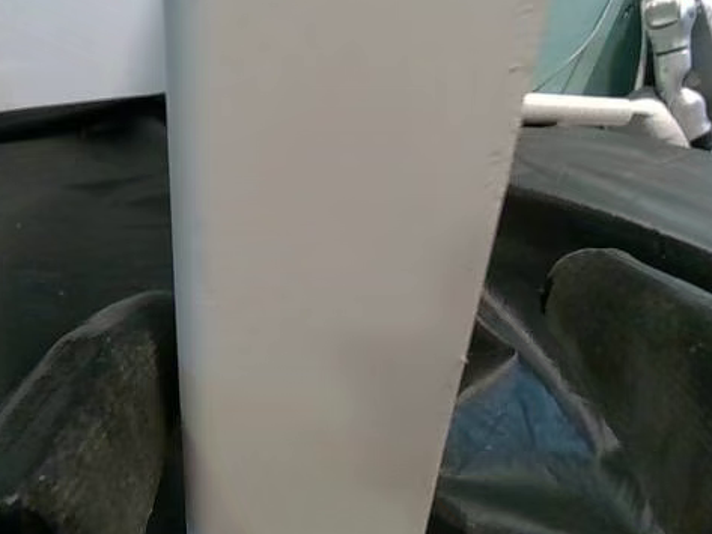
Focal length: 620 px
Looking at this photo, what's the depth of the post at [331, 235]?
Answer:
6.9 cm
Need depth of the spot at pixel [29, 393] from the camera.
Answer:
6.7 cm
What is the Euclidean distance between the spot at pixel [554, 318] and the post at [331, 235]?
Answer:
5.4 cm
